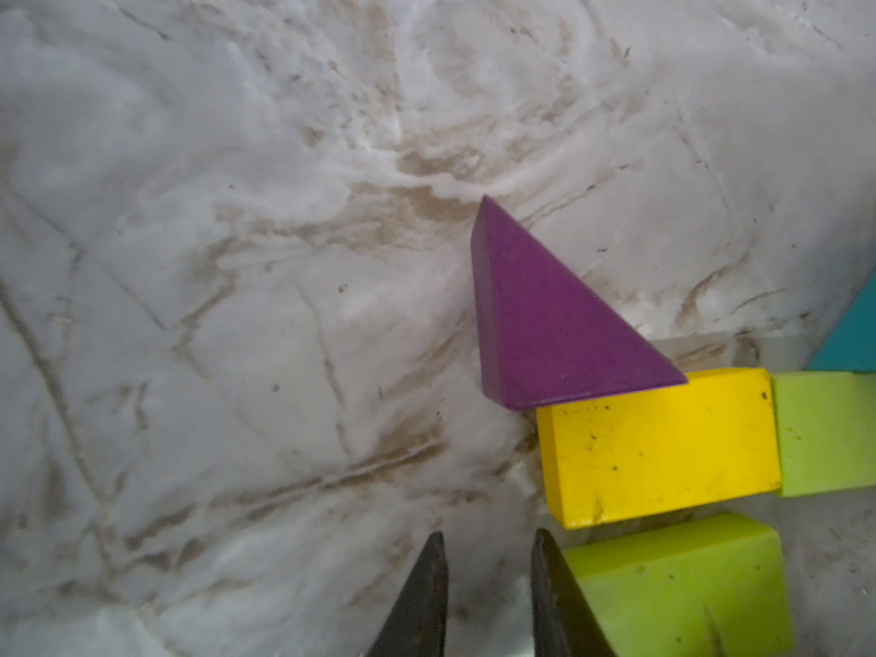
Compute the distance from the fingertips to the lime green block at (869, 430). Tell me briefly.

Roughly 11 centimeters.

How far is it from the fingertips to the purple triangle at (562, 350)? Tell me briefly.

About 6 centimeters.

From fingertips to the yellow block at (661, 450), what's the distance? Tell me briefly.

The gap is 5 centimeters.

